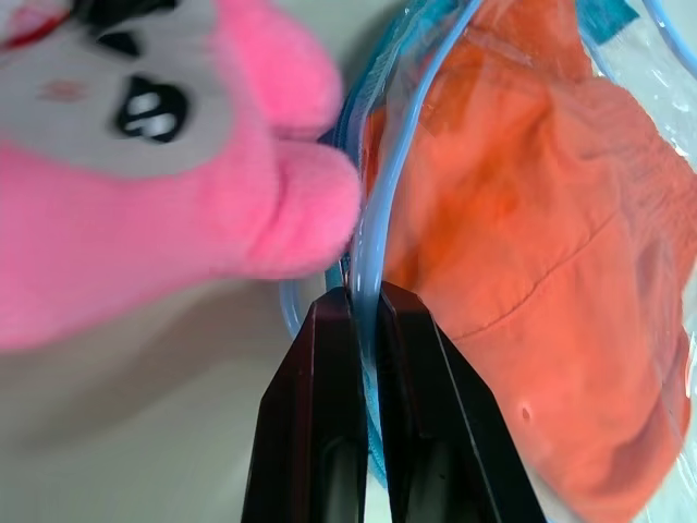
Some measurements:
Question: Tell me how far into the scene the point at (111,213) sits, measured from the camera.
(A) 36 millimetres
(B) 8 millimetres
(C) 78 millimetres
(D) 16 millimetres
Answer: C

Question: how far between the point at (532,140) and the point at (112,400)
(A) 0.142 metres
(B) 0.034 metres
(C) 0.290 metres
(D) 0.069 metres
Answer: A

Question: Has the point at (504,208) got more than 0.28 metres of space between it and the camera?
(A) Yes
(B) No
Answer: B

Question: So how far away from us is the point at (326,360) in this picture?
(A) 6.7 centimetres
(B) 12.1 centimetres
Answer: A

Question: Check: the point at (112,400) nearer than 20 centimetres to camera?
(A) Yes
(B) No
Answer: A

